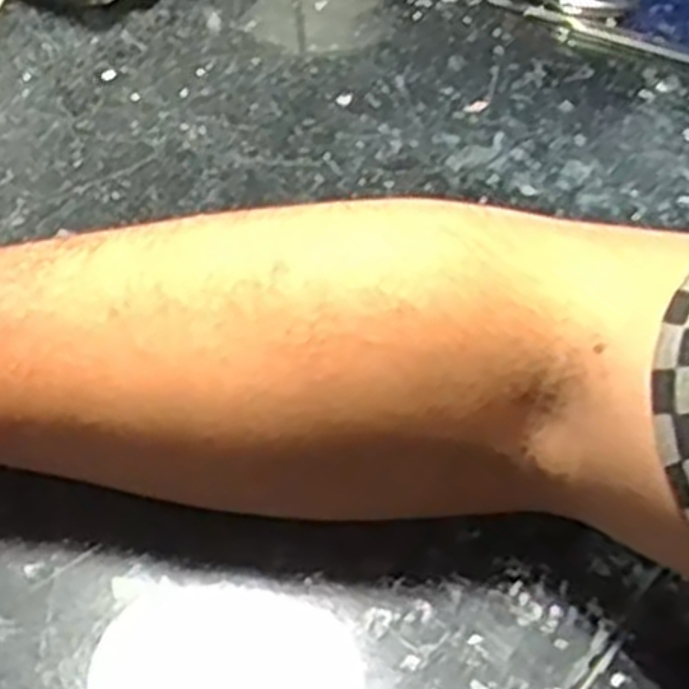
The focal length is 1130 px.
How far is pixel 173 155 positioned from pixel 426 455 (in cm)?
19.7

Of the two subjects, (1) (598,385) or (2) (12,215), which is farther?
(2) (12,215)

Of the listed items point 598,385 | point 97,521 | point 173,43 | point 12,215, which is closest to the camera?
point 598,385

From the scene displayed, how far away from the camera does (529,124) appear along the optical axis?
1.568 feet

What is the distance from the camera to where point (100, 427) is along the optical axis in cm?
30.6

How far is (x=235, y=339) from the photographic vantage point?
0.30 metres

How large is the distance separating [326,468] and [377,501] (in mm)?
21

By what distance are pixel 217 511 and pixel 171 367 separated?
5.1 cm

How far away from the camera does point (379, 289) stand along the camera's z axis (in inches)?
11.80

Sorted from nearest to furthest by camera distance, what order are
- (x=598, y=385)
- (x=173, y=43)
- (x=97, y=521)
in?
(x=598, y=385)
(x=97, y=521)
(x=173, y=43)

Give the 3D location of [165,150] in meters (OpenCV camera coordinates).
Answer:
(-0.073, -0.079, 0.451)

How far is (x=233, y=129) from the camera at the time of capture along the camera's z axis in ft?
1.51

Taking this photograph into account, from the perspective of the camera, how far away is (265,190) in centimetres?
44.0

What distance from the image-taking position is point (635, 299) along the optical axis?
0.29 metres

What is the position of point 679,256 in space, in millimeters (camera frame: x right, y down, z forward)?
(86, -23, 302)

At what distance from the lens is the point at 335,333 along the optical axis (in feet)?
0.98

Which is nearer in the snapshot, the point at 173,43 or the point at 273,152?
the point at 273,152

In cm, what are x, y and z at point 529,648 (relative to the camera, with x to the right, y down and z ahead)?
(4.9, 8.2, 32.2)

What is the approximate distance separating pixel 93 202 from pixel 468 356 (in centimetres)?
19.2

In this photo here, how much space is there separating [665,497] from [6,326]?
17.5 cm

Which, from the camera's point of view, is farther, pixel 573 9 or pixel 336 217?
pixel 573 9

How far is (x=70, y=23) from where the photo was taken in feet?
1.66

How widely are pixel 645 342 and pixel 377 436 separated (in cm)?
7.2
